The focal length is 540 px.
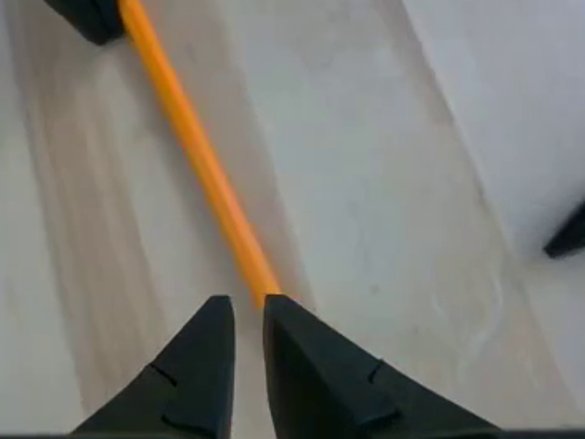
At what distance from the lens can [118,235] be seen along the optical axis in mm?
159

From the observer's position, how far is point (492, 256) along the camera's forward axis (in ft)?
0.428

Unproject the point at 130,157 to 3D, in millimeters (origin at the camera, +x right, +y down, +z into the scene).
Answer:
(-50, -19, 162)

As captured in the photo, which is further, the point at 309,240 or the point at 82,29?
the point at 82,29

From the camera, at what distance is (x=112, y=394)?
5.94 inches

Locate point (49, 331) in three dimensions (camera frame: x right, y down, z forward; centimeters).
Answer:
(-7.7, 3.5, 16.1)

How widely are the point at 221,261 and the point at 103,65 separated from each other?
0.256 ft

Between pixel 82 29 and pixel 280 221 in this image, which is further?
pixel 82 29

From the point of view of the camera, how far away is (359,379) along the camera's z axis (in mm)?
71

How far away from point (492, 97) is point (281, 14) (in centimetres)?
6.1

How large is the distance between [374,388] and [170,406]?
0.025 meters

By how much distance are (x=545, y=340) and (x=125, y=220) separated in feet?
0.370

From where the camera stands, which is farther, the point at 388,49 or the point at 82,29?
the point at 82,29

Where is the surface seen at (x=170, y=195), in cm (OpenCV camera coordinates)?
(-3.6, -0.7, 15.6)

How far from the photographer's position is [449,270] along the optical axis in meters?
0.132

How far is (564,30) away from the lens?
13.5 cm

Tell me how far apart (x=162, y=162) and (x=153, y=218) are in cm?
1.7

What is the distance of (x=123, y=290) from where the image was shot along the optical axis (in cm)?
15.5

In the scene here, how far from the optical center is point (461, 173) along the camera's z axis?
0.135m

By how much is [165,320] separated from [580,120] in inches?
4.44

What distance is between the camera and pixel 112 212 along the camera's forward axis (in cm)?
16.1
